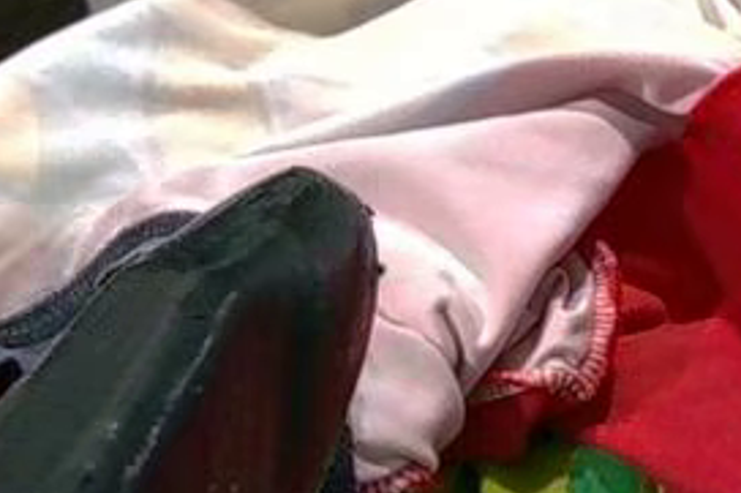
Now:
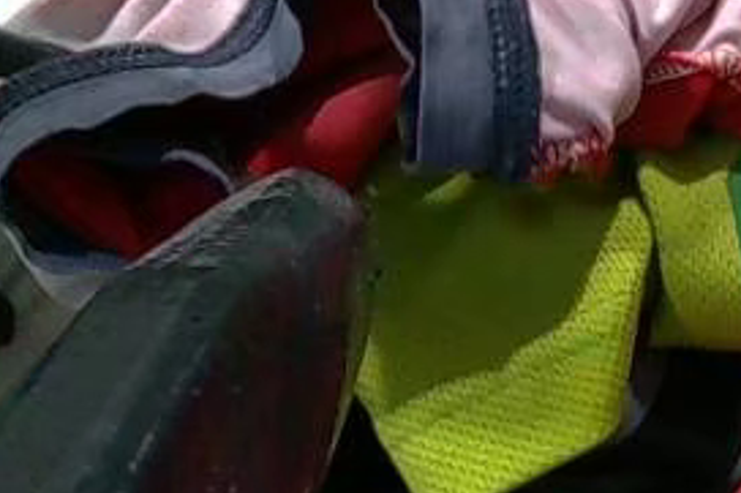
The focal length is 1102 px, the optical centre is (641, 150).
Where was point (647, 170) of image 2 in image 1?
[488, 483]
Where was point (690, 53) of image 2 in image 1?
[519, 372]
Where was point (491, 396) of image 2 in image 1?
out of view
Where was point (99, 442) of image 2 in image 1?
on the gripper
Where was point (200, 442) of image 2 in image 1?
on the gripper
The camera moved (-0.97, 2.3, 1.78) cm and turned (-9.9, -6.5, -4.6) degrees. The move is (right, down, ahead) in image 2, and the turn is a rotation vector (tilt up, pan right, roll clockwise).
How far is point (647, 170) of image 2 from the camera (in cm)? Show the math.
Match in image 1: (488, 483)
Lens distortion: small
With the camera's turn undone = (488, 483) rotated by (9.9, 6.5, 4.6) degrees = (600, 274)
Parallax in y = 274 − 170 = 104 px
Pixels from centre = 274 − 150 = 124 px
Depth = (focal length × move down − pixels from centre × move ahead) ÷ parallax = (1102 × 2.3 − 124 × 1.78) ÷ 104 = (2534.6 − 220.72) ÷ 104 = 2313.88 ÷ 104 = 22.2 cm
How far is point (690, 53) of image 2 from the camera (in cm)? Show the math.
Match in image 1: (519, 372)
Lens distortion: small
With the camera's turn undone = (519, 372) rotated by (9.9, 6.5, 4.6) degrees = (636, 173)
Parallax in y = 173 − 53 = 120 px
Pixels from centre = 173 − 150 = 23 px
Depth = (focal length × move down − pixels from centre × move ahead) ÷ parallax = (1102 × 2.3 − 23 × 1.78) ÷ 120 = (2534.6 − 40.94) ÷ 120 = 2493.66 ÷ 120 = 20.8 cm
